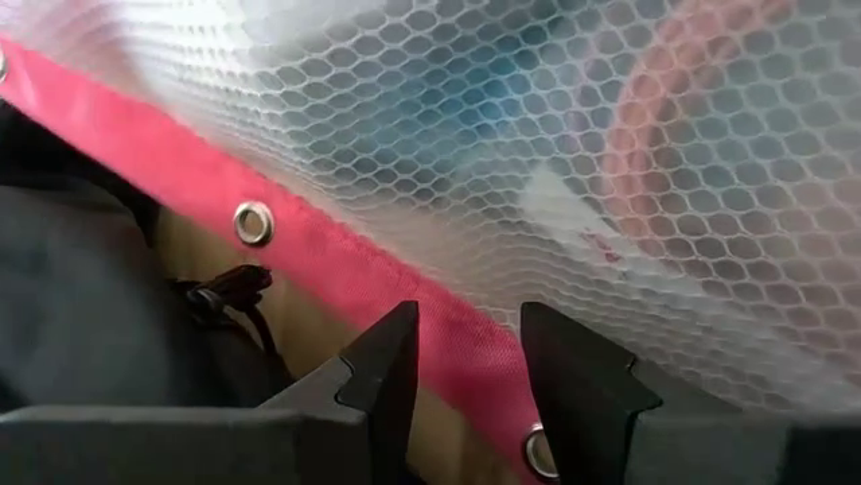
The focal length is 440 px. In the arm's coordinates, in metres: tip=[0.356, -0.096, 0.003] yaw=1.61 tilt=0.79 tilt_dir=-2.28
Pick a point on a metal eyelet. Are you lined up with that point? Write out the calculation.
Metal eyelet: pixel (244, 221)
Where the gripper would land, going straight down: (493, 321)
Gap right in the image: about -0.071 m
Gap up in the image: about 0.031 m
Image right, in the arm's axes = (cos(yaw), sin(yaw)) = (cos(1.61), sin(1.61)) = (-0.039, 0.999)
Image up, in the arm's axes = (-sin(yaw), cos(yaw)) = (-0.999, -0.039)
Move = gap right * image right + gap up * image up = -0.071 * (-0.039, 0.999) + 0.031 * (-0.999, -0.039) = (-0.028, -0.072) m
Target = tip + move = (0.356, -0.096) + (-0.028, -0.072) = (0.328, -0.168) m
Distance to move = sqrt((-0.028)^2 + (-0.072)^2) = 0.077 m
Lined up (within 0.02 m)? 0.077 >= 0.02, so no
